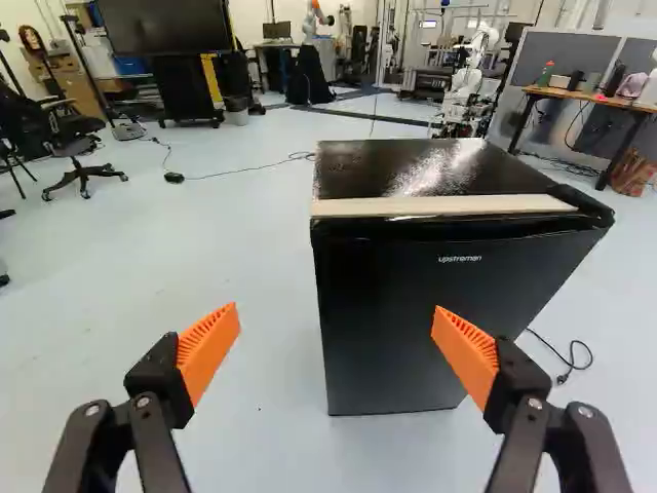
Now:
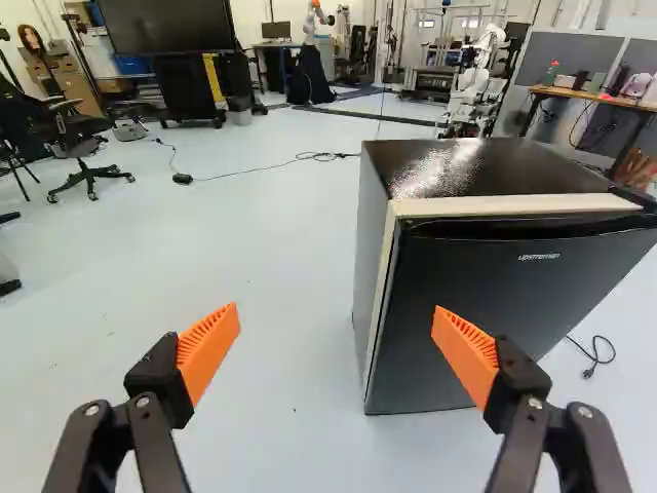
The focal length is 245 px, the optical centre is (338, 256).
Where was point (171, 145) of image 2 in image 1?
[167, 144]
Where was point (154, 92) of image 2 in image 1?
[153, 92]
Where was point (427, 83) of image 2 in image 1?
[426, 84]
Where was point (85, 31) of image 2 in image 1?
[84, 32]
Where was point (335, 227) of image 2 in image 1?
hidden
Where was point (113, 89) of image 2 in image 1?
[112, 89]
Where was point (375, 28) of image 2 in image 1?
[376, 28]
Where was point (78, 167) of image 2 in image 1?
[72, 166]
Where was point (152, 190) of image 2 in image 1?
[145, 188]
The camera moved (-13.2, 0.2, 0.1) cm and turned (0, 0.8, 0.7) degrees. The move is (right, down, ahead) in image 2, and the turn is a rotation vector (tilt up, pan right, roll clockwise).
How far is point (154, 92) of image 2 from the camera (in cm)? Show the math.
Match in image 1: (153, 92)
Lens distortion: small
Without the rotation = (153, 92) rotated by (0, -0.8, -0.7) degrees = (146, 93)
Disparity in x = 146 - 154 = -8 px, too small to triangulate
Depth by eye ≈ 405.0 cm
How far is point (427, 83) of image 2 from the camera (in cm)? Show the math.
Match in image 1: (426, 84)
Lens distortion: small
Without the rotation = (426, 84) rotated by (0, -0.8, -0.7) degrees = (420, 84)
Disparity in x = 420 - 427 = -7 px, too small to triangulate
Depth by eye ≈ 521.5 cm
